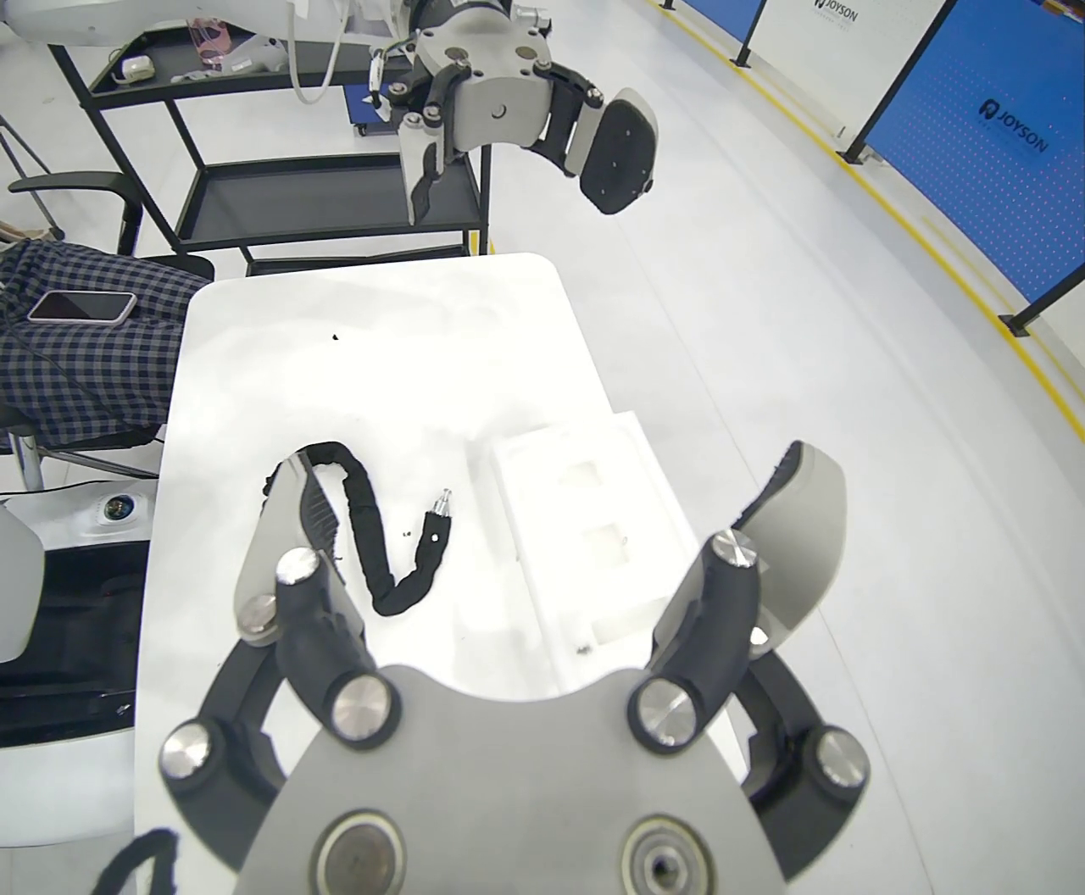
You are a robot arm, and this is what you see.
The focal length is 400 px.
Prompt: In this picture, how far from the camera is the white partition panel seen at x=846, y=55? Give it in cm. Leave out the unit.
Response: 246.9

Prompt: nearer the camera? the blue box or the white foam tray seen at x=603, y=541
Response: white foam tray

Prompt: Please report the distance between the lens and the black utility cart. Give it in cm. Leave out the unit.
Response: 105.0

